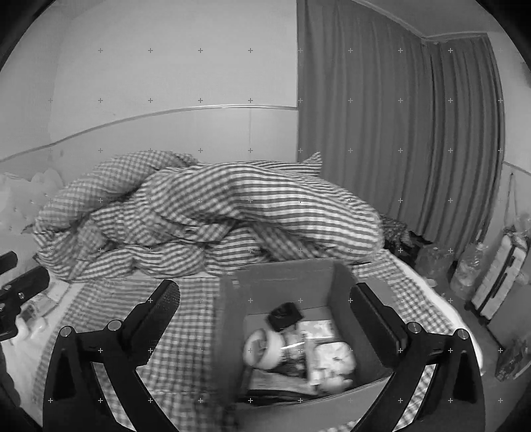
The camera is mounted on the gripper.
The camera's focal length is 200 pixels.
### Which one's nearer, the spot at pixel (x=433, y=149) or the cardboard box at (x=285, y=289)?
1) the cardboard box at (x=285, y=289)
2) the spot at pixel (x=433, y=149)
1

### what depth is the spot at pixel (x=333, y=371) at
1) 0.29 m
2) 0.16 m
1

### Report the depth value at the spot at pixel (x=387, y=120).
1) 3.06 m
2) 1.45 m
2

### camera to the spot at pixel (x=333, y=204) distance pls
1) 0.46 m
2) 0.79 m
1

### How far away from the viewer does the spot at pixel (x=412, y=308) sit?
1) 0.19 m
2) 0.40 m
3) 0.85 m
2

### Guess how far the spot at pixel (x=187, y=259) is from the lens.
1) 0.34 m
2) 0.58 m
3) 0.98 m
2

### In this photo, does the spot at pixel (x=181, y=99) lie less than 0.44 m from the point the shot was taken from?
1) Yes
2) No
2

